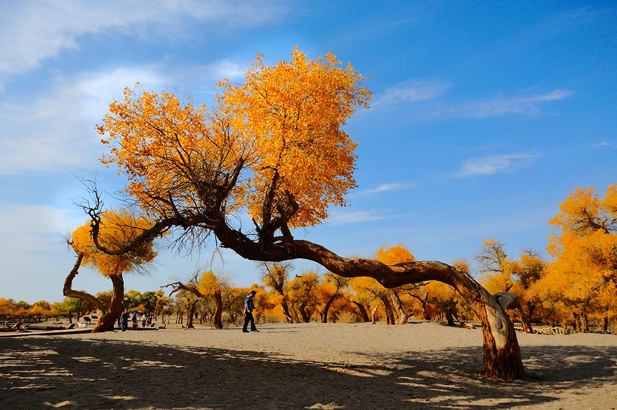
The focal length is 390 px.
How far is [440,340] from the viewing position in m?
20.2

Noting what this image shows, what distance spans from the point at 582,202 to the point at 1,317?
7853 centimetres

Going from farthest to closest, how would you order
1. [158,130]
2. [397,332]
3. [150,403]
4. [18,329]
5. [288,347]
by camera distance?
[18,329] → [397,332] → [288,347] → [158,130] → [150,403]

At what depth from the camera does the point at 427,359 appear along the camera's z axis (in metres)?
14.0

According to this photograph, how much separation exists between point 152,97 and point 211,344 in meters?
10.3

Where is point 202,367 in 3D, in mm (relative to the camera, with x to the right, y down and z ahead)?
(-3049, 4656, 11148)

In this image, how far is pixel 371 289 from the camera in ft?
111

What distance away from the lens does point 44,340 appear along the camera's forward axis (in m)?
15.2

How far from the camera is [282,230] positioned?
1323 cm

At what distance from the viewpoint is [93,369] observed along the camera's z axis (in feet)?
33.1

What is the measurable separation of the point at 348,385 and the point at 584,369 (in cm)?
822

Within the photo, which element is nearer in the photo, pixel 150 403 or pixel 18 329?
pixel 150 403

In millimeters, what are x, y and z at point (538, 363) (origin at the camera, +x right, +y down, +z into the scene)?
(7933, 5465, 13383)

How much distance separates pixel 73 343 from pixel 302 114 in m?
11.8

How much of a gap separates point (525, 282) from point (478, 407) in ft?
103

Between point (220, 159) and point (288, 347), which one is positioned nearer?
point (220, 159)

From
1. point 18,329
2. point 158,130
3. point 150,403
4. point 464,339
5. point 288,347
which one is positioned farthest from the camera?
point 18,329

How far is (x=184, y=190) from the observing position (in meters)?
12.8

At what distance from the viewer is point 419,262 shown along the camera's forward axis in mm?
12625

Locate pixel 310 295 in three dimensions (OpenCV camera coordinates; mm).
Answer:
(273, 11642, 50250)

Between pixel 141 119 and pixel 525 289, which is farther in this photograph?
pixel 525 289

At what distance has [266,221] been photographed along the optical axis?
13.5 metres

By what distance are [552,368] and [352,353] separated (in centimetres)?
672
